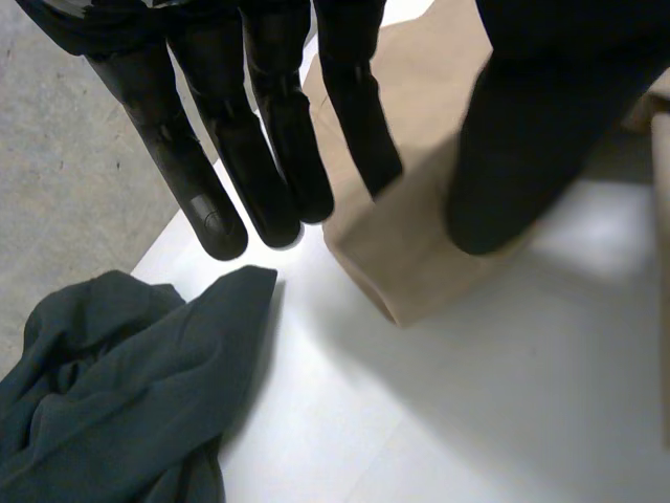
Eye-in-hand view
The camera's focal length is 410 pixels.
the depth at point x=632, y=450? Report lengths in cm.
10.5
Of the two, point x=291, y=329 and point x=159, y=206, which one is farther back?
point x=159, y=206
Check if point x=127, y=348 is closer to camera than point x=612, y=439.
No.
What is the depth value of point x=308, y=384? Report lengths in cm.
19.4
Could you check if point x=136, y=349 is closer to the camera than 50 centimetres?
Yes.
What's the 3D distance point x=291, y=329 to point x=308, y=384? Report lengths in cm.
4.0
